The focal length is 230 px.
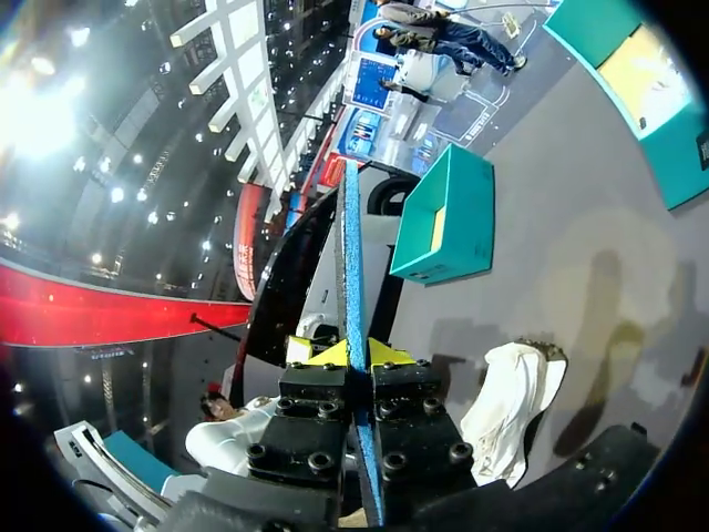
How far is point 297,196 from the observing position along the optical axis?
6.767m

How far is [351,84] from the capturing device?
568.1 centimetres

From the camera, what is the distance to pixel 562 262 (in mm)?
267

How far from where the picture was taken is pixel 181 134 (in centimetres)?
375.7

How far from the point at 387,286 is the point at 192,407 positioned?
7.211m

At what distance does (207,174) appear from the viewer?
4892 millimetres

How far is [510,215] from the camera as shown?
43.7cm

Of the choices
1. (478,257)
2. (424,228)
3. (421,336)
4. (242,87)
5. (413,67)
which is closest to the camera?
(478,257)

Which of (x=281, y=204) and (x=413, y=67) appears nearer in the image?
(x=413, y=67)

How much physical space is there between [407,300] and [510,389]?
2.434ft

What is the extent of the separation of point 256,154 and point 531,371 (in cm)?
741.9

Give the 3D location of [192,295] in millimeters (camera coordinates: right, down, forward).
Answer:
(-4552, 1079, 5151)

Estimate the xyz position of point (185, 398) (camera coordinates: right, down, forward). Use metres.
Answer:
(-5.194, 4.260, 4.565)

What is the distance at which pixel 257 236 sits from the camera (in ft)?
20.059

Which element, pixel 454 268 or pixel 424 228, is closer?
pixel 454 268

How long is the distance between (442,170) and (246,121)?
22.295ft

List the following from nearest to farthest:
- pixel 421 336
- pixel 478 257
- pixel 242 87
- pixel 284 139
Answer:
1. pixel 478 257
2. pixel 421 336
3. pixel 242 87
4. pixel 284 139

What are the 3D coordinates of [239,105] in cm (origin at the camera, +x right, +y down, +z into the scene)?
(-327.2, -408.6, 484.8)

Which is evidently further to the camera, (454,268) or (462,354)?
(454,268)

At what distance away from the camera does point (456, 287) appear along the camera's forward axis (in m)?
0.593

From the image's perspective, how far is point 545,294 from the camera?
0.289 m

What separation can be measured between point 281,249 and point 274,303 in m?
0.645

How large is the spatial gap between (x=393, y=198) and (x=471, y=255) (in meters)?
2.652
